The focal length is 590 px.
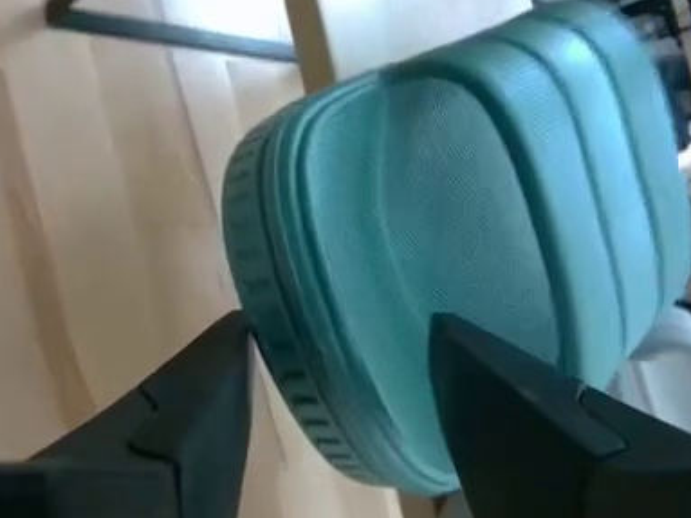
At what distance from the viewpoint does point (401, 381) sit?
11.4cm

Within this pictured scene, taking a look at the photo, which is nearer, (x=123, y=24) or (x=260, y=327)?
(x=260, y=327)

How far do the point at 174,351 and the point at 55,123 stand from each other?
0.119 meters

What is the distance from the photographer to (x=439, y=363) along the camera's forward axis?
0.105m

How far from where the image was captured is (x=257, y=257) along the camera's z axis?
10.2 centimetres

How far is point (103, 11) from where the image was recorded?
0.279 metres

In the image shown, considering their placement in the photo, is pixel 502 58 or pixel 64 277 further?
pixel 64 277

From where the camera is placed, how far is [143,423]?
0.063m

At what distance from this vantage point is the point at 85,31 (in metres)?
0.271

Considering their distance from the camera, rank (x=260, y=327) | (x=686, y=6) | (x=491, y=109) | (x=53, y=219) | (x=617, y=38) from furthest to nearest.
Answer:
(x=686, y=6) > (x=53, y=219) > (x=617, y=38) > (x=491, y=109) > (x=260, y=327)

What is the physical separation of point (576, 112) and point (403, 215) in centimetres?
5.3

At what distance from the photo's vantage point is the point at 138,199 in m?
0.280

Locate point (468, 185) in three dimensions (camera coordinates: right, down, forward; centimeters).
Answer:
(2.5, -1.6, 12.5)

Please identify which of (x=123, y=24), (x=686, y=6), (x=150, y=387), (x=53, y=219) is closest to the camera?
(x=150, y=387)

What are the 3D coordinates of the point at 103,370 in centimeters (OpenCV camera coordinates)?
(-10.7, 4.9, 25.4)

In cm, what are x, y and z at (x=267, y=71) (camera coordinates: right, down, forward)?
(-5.0, -12.0, 36.9)

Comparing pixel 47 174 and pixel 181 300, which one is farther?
pixel 181 300

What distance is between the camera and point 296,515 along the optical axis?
0.330m

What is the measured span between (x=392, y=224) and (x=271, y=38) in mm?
297

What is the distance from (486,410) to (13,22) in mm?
261

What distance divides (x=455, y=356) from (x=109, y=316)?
0.205 metres

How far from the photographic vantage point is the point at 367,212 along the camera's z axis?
0.379 ft

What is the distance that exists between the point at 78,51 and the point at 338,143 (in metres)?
0.213
